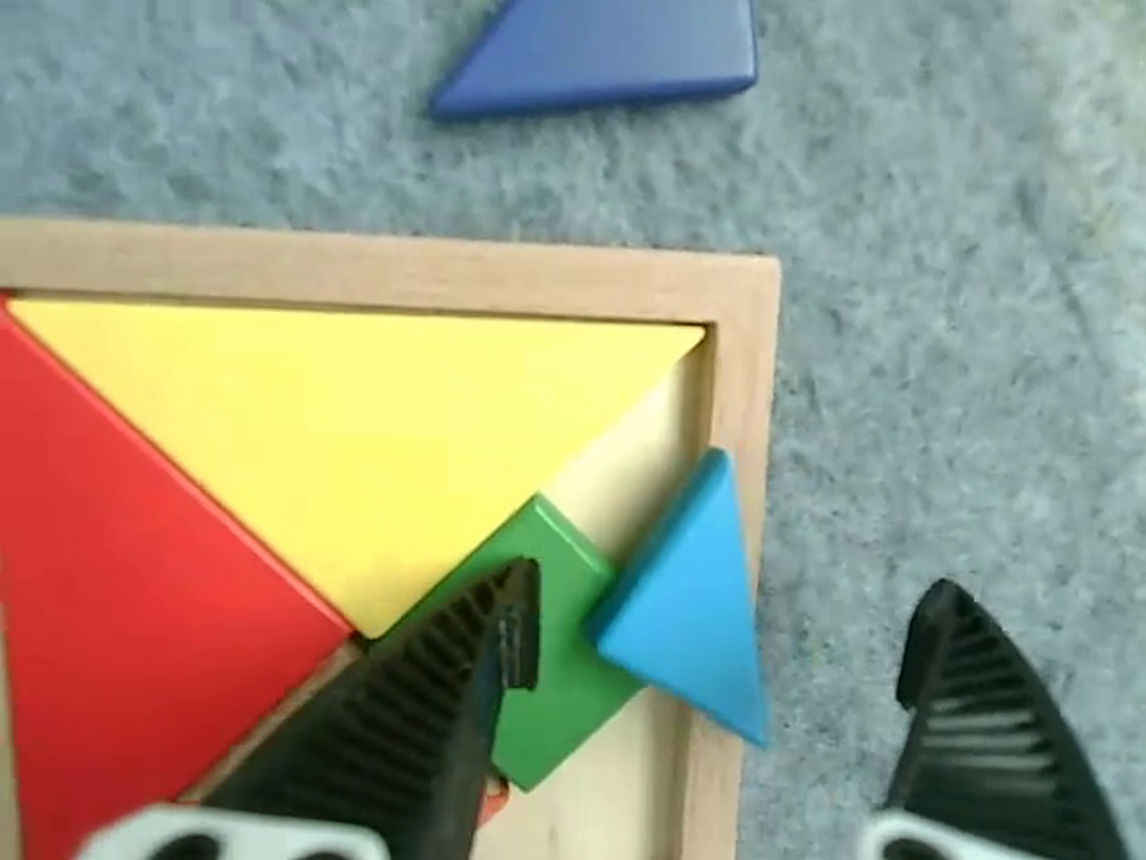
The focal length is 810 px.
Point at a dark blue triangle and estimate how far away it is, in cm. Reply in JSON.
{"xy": [600, 51], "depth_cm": 11.3}
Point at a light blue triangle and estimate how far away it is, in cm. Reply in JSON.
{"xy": [690, 601], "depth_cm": 11.8}
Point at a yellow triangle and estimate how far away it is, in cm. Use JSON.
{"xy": [360, 432], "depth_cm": 11.6}
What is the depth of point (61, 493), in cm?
11.2
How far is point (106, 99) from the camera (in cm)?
11.4
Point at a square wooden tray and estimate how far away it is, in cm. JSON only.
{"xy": [744, 359], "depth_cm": 12.3}
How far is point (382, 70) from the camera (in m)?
0.12
